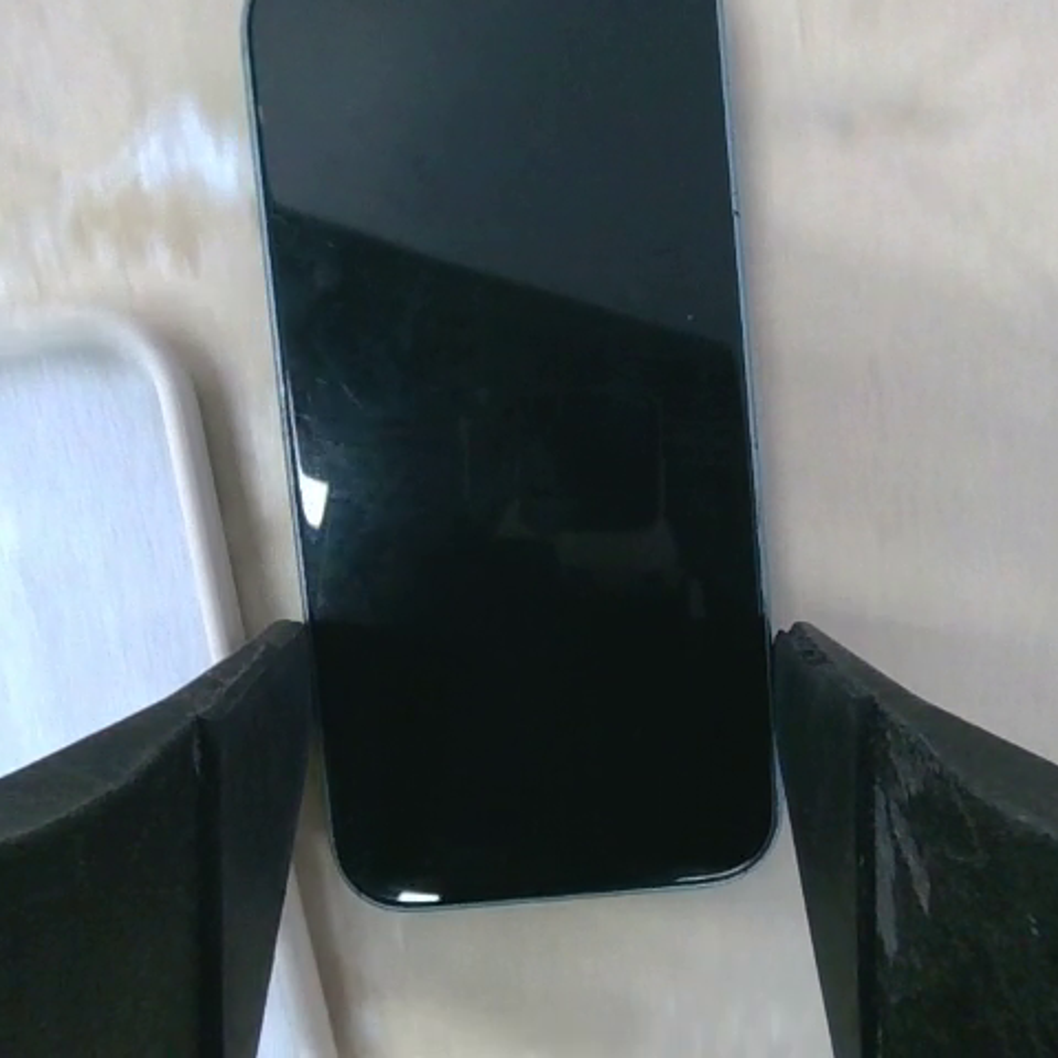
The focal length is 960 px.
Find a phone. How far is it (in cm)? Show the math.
Position in the image: (516, 439)
Edge pixels: (290, 459), (752, 420)
Apparent span = √((752 − 290)² + (459 − 420)²) = 464 px
True span ≈ 7.2 cm
Depth = focal length × true span ÷ apparent span = 960 × 7.2 ÷ 464 = 14.9 cm
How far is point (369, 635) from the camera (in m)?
0.150
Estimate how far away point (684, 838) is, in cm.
15.6
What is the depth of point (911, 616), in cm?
15.8
